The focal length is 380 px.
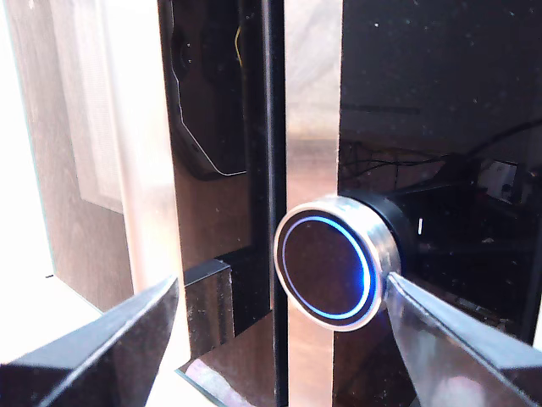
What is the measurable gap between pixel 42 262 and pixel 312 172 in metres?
0.419

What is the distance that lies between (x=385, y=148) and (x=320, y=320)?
69 mm

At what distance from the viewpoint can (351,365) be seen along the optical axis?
0.168m

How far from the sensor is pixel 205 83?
171mm

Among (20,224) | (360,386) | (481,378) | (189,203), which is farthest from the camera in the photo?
(20,224)

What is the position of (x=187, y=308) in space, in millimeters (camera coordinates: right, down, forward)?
(-43, 51, 189)

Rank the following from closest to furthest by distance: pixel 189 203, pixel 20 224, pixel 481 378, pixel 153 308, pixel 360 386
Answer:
pixel 481 378 → pixel 153 308 → pixel 360 386 → pixel 189 203 → pixel 20 224

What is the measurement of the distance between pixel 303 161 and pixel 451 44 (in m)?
0.066

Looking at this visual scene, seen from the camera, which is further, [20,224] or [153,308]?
[20,224]

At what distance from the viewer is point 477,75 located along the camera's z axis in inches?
4.40

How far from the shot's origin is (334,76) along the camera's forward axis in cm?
14.1

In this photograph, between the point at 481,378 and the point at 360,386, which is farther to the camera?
the point at 360,386

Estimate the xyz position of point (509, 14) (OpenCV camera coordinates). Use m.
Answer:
(0.063, -0.051, 0.103)

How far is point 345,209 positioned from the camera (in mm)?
138

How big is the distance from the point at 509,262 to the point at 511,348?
0.041m

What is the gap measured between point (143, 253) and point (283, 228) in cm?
6.5

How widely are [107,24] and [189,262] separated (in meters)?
0.115

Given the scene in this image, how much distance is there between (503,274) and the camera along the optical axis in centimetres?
11.9

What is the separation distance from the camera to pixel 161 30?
6.03 inches

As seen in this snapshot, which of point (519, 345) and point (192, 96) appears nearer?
point (519, 345)

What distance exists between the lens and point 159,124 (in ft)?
0.525

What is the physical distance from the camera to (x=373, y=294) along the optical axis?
0.133m

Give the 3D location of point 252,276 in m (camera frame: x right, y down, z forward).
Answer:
(-0.012, 0.037, 0.196)
